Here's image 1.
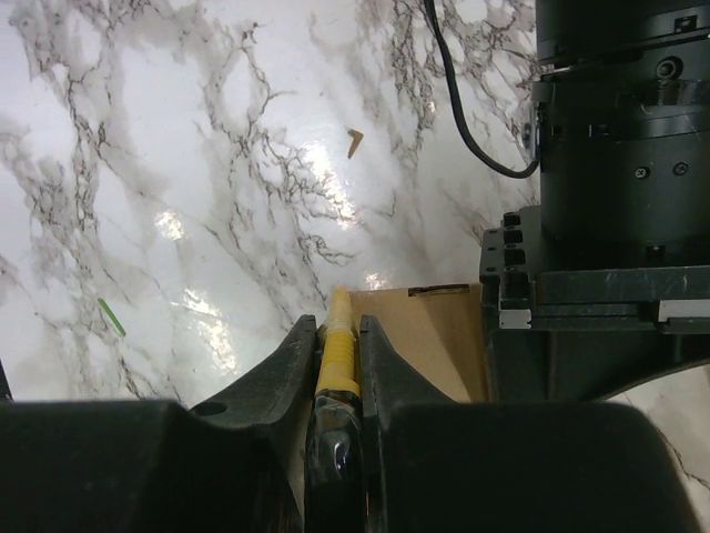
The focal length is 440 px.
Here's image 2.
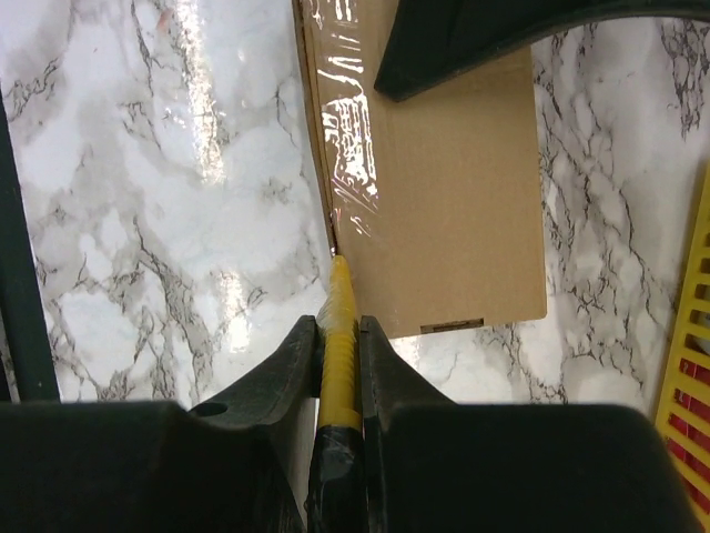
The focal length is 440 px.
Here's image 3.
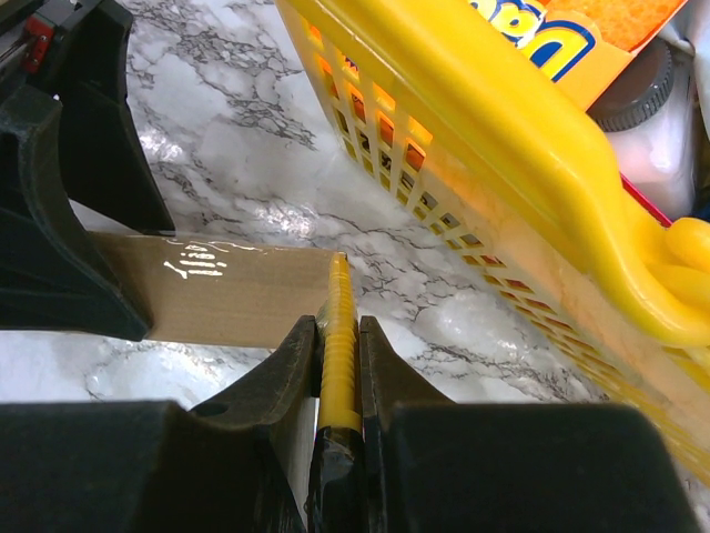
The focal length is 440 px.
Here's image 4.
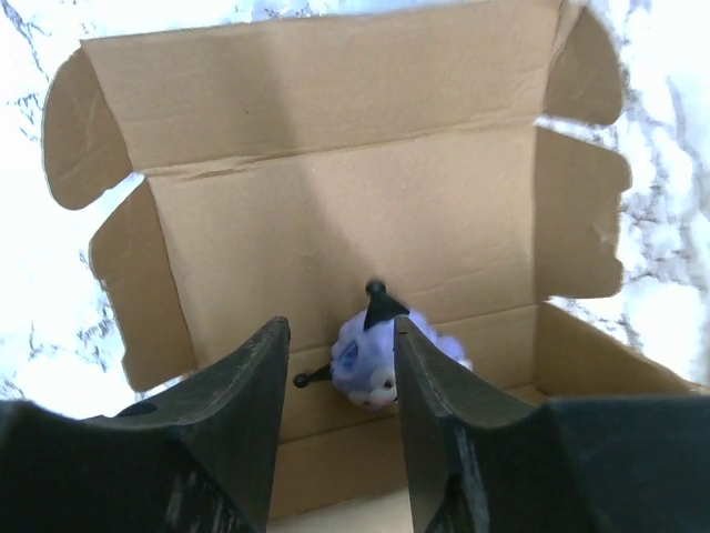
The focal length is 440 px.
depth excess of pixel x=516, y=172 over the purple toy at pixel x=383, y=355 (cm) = 2.8
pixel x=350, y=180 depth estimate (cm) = 19.3
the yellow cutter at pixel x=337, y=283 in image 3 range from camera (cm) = 16.1
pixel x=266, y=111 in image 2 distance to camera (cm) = 23.8
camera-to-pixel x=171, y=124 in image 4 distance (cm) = 17.2
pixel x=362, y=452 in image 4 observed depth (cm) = 19.4
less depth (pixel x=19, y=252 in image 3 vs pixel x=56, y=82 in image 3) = pixel x=19, y=252 in image 3
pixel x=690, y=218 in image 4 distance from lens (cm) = 22.9
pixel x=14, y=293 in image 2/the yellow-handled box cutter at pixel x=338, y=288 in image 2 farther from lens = pixel x=14, y=293 in image 2
